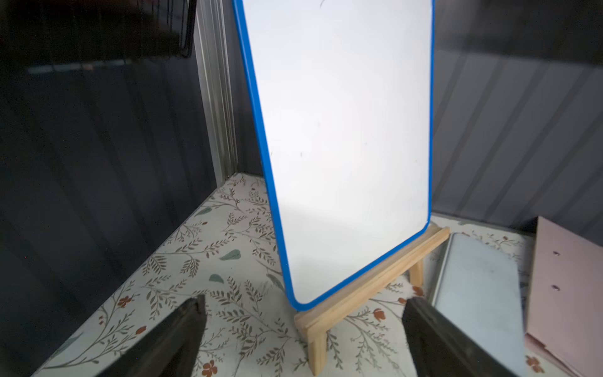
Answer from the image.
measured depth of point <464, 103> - 0.367 m
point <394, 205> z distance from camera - 0.232 m
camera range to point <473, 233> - 0.402 m
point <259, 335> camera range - 0.242 m
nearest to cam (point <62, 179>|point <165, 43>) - point <165, 43>
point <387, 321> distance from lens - 0.265 m
